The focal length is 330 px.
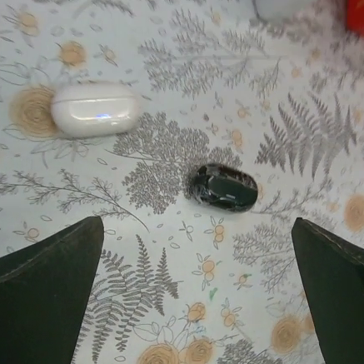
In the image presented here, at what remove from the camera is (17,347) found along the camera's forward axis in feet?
0.277

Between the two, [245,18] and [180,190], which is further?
[245,18]

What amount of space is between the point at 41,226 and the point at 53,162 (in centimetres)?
5.0

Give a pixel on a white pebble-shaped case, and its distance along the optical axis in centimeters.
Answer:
[96,109], 25.4 centimeters

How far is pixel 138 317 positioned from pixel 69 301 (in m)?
0.186

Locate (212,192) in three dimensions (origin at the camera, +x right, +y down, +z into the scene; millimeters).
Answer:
(27, 10, 288)

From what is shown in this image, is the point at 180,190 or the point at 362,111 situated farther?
the point at 362,111

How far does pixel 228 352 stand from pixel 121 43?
12.13 inches

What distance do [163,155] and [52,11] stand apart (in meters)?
0.144

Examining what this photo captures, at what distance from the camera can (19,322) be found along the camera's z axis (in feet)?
0.281

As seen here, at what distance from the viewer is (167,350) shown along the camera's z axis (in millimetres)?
294

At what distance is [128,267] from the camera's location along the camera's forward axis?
0.283 meters

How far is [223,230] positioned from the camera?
32.0cm

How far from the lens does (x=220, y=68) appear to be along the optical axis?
323mm

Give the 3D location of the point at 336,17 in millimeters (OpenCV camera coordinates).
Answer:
(189, -201, 387)

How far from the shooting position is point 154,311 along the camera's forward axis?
291 mm

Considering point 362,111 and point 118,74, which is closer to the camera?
point 118,74

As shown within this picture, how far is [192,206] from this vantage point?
308mm
